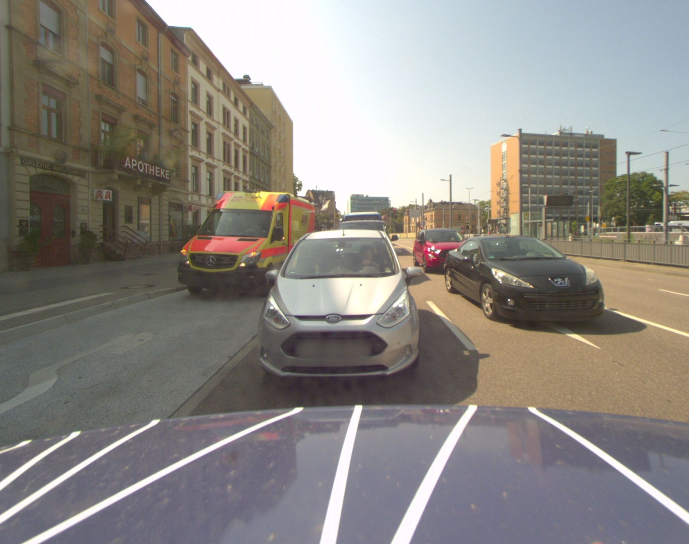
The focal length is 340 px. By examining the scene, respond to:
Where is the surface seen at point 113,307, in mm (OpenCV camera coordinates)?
(-4453, 649, 6882)

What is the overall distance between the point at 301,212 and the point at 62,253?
12.3 meters

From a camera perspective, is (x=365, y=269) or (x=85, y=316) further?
(x=85, y=316)

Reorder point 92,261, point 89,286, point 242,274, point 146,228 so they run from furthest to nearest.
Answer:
1. point 146,228
2. point 92,261
3. point 89,286
4. point 242,274

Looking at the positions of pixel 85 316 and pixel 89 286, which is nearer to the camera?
pixel 85 316

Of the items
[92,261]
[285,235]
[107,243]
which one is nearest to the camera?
[285,235]

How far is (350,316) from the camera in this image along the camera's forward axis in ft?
10.9

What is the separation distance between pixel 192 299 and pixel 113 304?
1.58m

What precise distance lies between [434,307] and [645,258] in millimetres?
11301

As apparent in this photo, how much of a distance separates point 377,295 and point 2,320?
6.63 meters

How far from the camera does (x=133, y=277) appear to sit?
1270 cm

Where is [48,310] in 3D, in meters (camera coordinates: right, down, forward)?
(-5.63, 0.69, 6.85)

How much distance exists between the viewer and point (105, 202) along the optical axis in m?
17.7

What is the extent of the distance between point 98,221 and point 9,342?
49.5ft

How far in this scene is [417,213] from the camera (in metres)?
65.6

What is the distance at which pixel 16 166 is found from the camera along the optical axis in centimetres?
1303

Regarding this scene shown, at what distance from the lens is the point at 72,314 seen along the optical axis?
634 centimetres

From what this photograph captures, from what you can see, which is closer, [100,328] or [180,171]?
[100,328]

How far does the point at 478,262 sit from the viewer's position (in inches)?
249

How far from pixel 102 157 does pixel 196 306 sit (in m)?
14.0

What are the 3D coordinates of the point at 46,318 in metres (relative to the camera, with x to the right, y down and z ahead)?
(-5.10, 0.76, 6.16)

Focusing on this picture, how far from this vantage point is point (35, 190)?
1581cm

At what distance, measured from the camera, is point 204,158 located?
2803 centimetres
